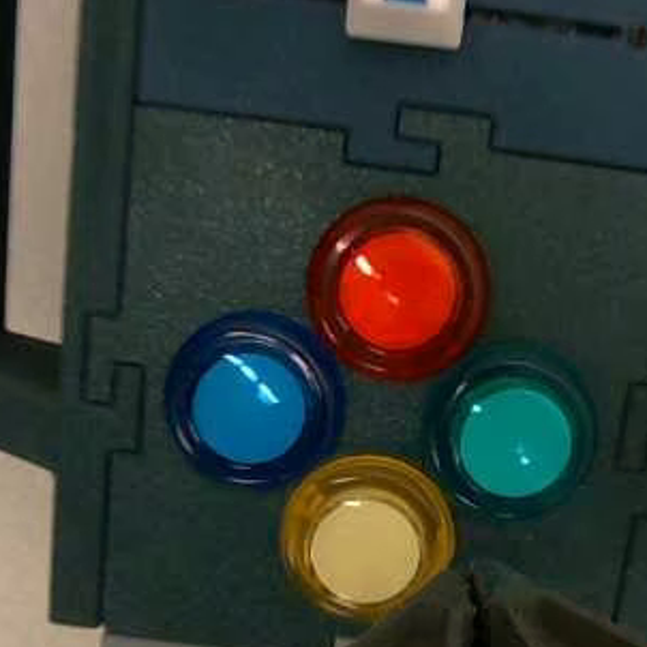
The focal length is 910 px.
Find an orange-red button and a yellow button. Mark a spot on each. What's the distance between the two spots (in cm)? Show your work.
Orange-red button: at (399, 288), depth ≈ 15.4 cm
Yellow button: at (367, 536), depth ≈ 16.4 cm
Difference across the image ≈ 4.3 cm
Depth difference = 16.4 - 15.4 = 1.0 cm
Distance = sqrt(difference across the image^2 + depth difference^2) = sqrt(4.3^2 + 1.0^2) = 4.4 cm
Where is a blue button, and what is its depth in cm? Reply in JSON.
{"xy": [256, 401], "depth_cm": 15.8}
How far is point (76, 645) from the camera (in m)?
0.27
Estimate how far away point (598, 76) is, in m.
0.15
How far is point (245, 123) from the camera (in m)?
0.16
